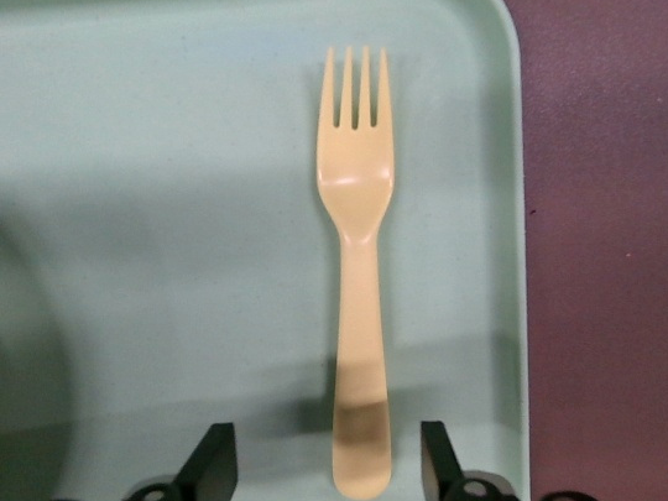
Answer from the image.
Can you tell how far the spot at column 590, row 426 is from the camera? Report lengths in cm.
18.3 cm
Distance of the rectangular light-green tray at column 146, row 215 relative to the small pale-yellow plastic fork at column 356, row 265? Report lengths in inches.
2.8 in
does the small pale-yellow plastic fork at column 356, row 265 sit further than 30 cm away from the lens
no
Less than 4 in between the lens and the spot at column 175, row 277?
no
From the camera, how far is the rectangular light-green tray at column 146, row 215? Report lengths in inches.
6.4 in
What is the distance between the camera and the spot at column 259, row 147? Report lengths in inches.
6.3 in
